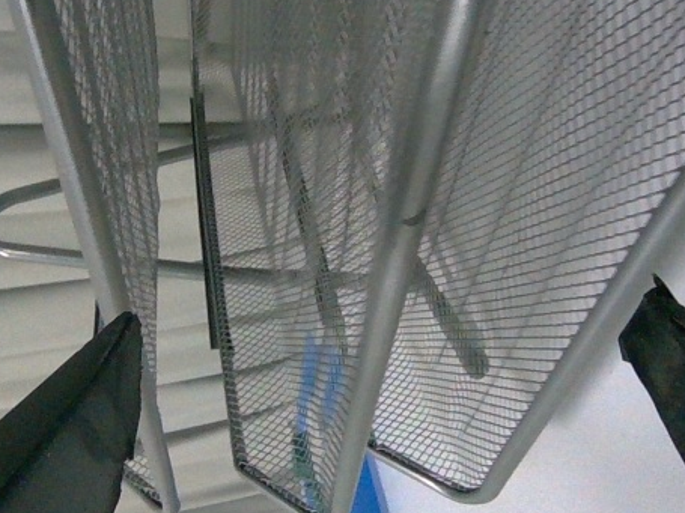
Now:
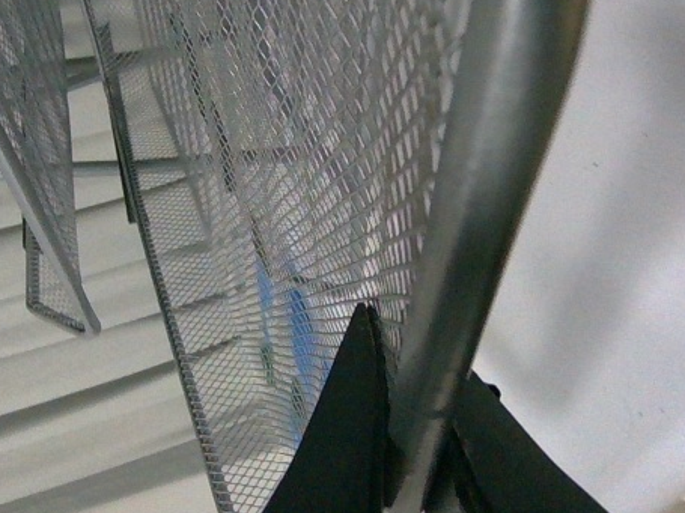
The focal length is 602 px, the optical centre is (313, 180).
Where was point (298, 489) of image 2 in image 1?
on the gripper
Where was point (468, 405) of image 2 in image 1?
on the gripper
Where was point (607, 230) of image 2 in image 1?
out of view
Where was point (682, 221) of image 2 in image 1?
out of view
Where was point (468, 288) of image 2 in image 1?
on the gripper
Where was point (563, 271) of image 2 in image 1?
out of view
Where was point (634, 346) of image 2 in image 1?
out of view
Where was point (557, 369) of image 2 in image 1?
out of view
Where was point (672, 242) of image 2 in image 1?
out of view
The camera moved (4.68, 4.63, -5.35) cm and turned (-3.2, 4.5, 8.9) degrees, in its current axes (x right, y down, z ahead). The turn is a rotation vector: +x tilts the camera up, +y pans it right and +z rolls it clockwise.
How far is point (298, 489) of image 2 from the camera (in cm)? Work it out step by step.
Match in image 1: it moves with the camera, so can't triangulate
Depth by eye ≈ 6.2 cm
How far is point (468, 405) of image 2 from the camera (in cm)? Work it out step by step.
Match in image 1: it moves with the camera, so can't triangulate
Depth by eye ≈ 7.2 cm
